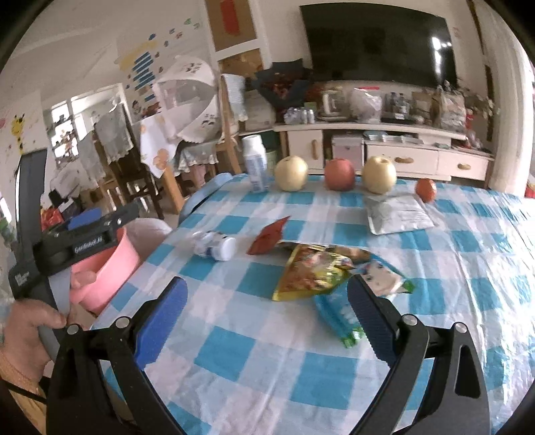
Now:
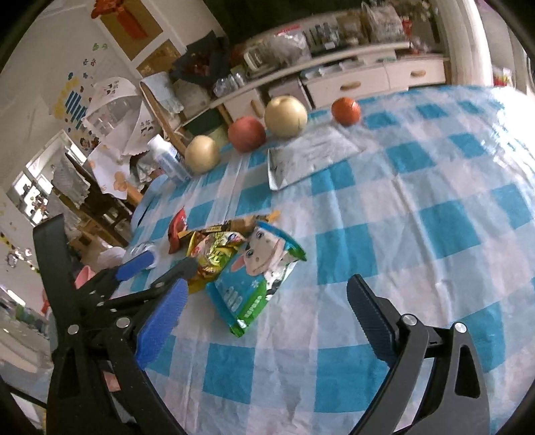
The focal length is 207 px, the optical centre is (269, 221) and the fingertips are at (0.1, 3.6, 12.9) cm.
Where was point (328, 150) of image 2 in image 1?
[415, 218]
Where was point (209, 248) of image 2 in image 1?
[328, 263]
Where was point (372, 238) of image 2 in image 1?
[443, 290]
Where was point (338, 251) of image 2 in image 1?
[422, 293]
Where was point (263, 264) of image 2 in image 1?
[384, 289]
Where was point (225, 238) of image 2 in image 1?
[339, 260]
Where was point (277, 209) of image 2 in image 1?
[373, 249]
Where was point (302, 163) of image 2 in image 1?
[397, 221]
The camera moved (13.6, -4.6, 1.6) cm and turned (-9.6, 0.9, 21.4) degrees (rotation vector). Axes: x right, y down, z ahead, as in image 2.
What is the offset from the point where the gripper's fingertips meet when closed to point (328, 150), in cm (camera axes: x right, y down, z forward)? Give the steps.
Match in image 1: (415, 218)
Lens distortion: too large to triangulate
Depth ≈ 26.3 cm
Right of the camera ≈ 8.1 cm
Down from the camera ≈ -9.7 cm
Offset = (right, down, depth) - fingertips = (8.1, -9.7, 26.3) - (0.1, 3.6, 12.9) = (8.0, -13.3, 13.4) cm
Between the fingers? no
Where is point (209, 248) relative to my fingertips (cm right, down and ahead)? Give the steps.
Match in image 1: (328, 263)
Lens distortion: small
With the camera's turn undone = (328, 263) rotated by (9.6, -0.9, -21.4) degrees = (329, 205)
Parallax in x = 329 - 209 = 120 px
Pixels from centre = 329 - 269 = 60 px
Depth = (focal length · move right - pixels from centre · move ahead) / parallax = (207 · 13.6 - 60 · 1.6) / 120 = (2815.2 - 96) / 120 = 2719.2 / 120 = 22.7 cm
Right of the camera ≈ -6.8 cm
Down from the camera ≈ 3.0 cm
Offset = (right, down, depth) - fingertips = (-6.8, 3.0, 22.7) - (0.1, 3.6, 12.9) = (-6.9, -0.6, 9.8) cm
Between the fingers? no
